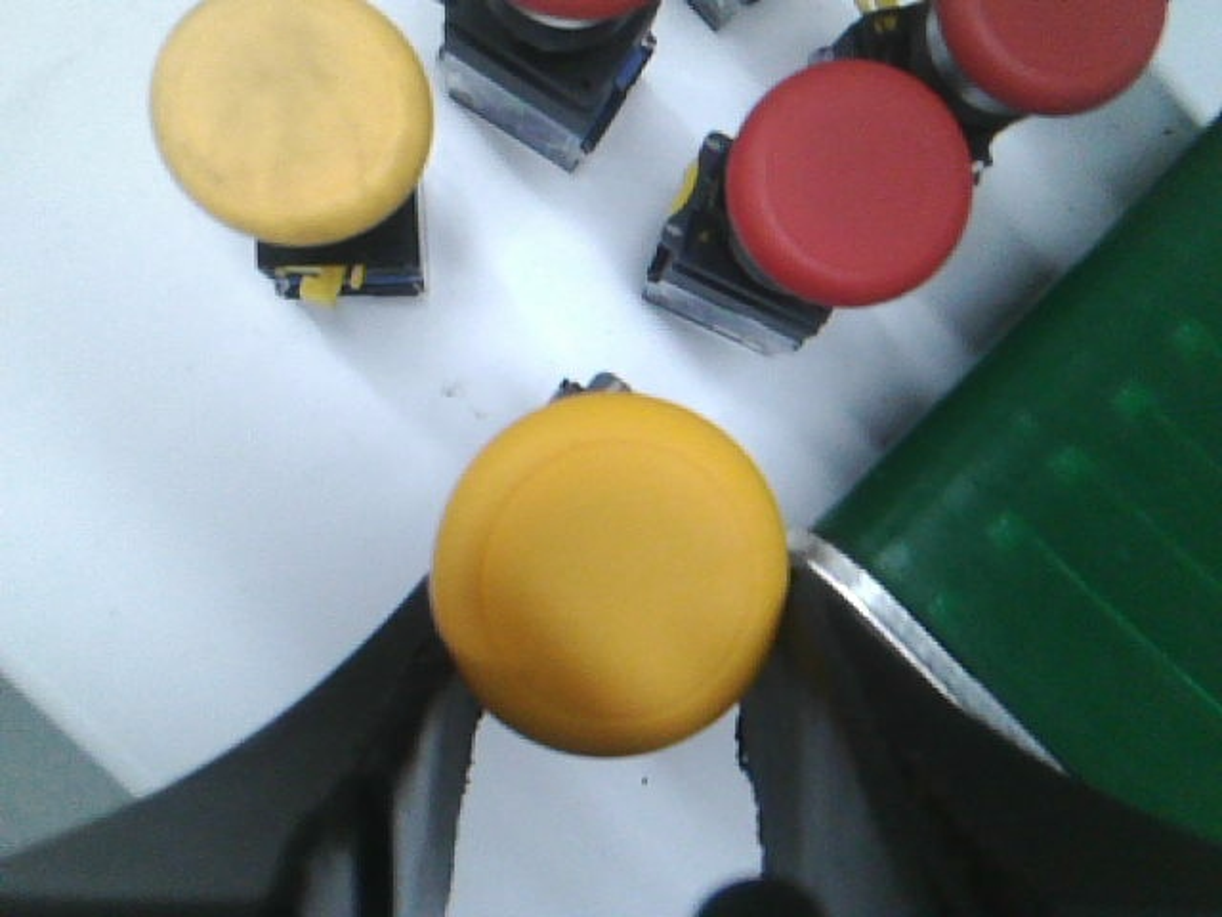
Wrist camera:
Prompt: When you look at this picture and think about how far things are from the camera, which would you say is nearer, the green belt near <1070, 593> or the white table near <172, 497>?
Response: The green belt.

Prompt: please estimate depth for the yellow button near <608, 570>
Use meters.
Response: 0.100 m.

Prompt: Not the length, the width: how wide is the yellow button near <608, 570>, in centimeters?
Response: 3.9 cm.

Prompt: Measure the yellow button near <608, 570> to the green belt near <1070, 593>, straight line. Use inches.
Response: 3.5 in.

